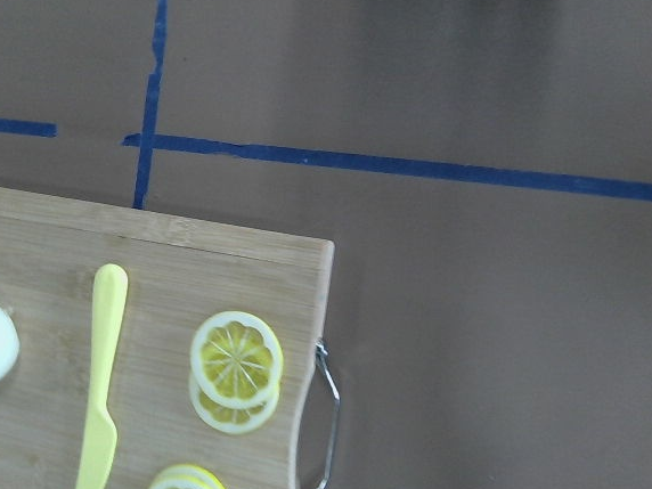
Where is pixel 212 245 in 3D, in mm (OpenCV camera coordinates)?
(-73, 1, 335)

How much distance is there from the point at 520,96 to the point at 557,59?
1.15 inches

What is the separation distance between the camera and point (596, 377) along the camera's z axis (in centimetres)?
30.7

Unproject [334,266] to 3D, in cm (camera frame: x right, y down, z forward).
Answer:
(0.5, 1.4, 33.4)

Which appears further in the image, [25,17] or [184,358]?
[25,17]

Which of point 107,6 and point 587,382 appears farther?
point 107,6

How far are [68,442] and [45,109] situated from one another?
0.763 feet

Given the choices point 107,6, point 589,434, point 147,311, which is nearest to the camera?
point 589,434

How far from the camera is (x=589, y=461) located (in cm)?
30.7

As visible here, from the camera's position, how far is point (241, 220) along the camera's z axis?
1.133ft

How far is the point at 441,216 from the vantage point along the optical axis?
12.71 inches

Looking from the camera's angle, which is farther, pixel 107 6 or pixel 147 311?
pixel 107 6

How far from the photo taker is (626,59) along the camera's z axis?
0.305m

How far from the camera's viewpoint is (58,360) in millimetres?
355

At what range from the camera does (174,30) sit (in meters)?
0.355

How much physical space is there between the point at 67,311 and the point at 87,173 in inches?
3.79

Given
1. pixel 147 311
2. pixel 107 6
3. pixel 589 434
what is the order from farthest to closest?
pixel 107 6
pixel 147 311
pixel 589 434

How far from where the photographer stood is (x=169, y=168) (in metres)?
0.355

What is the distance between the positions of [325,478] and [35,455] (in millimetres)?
199

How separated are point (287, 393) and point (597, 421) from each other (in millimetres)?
181

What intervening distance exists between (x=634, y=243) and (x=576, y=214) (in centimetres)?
3.5

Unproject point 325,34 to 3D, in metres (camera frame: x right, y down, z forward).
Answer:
(0.000, -0.134, 0.337)

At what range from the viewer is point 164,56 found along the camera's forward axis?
356 millimetres
